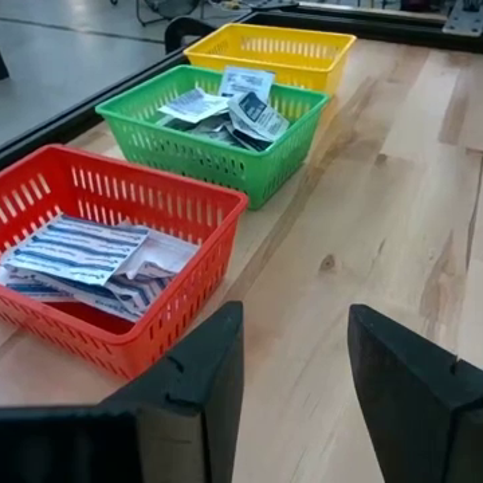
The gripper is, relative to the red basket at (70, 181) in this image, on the right.
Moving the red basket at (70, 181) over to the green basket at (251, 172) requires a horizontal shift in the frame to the right.
